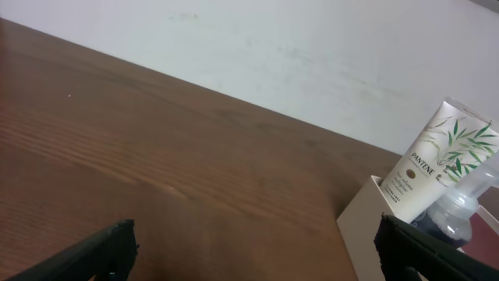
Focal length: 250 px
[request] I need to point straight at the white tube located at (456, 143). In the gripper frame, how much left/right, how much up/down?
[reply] Move 8.0 in right and 1.5 in down.
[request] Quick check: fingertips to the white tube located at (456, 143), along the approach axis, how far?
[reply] I'd say 6.0 in.
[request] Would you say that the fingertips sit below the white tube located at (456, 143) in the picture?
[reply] Yes.
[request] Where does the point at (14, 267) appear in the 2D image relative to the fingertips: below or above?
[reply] The point at (14, 267) appears below the fingertips in the 2D image.
